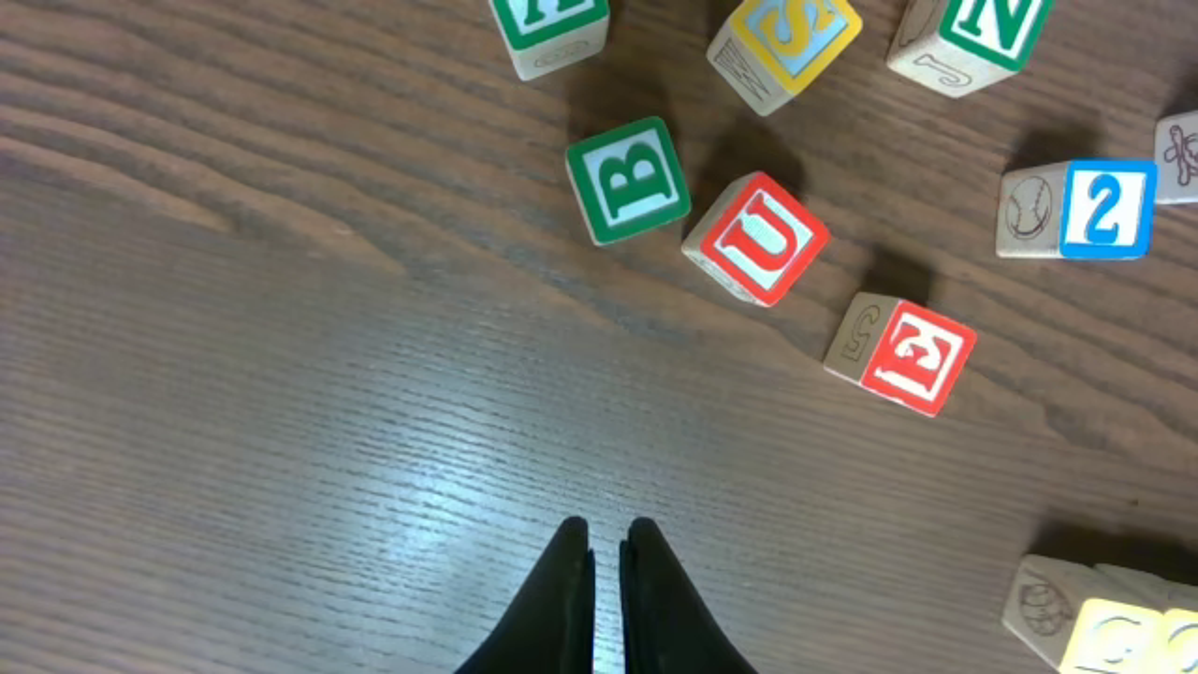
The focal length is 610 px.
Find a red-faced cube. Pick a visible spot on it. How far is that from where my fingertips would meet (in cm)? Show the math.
Where the fingertips would meet: pixel (597, 553), depth ≈ 9.5 cm
Red-faced cube: pixel (759, 236), depth ≈ 18.2 cm
Ahead = object depth − fingertip depth = 18.2 − 9.5 = 8.7 cm
Right of the fingertips ≈ 4.8 cm
Down from the fingertips ≈ -6.4 cm
Total distance = √(ahead² + right² + down²) = √(8.7² + 4.8² + (-6.4)²) = 11.8 cm
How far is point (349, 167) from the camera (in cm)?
20.1
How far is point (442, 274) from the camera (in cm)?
20.8
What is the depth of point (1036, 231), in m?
0.197
